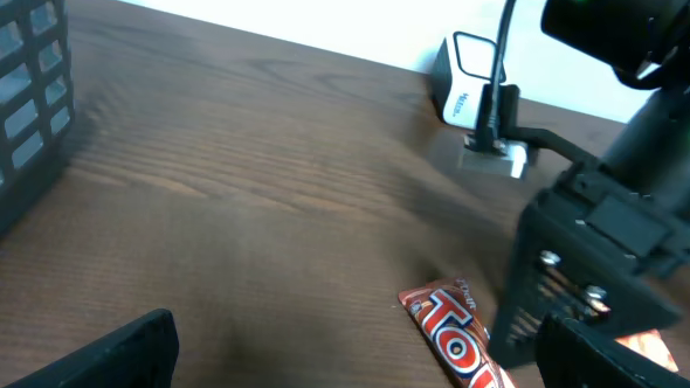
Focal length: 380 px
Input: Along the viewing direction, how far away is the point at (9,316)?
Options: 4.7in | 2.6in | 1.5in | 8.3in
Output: 8.3in
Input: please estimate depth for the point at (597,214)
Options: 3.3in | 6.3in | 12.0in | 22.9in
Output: 6.3in
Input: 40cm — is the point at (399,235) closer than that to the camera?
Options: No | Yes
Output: Yes
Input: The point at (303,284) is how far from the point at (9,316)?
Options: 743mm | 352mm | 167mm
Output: 167mm
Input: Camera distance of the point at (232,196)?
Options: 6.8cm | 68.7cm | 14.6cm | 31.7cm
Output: 31.7cm
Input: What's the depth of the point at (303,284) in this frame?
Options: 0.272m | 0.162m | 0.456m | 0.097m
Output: 0.272m
